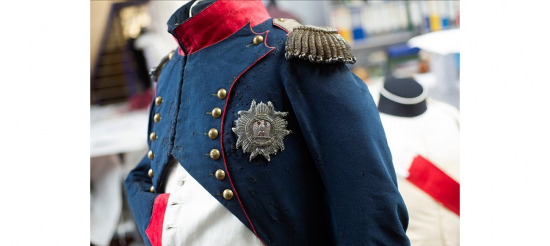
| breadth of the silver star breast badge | 8.5 cm |
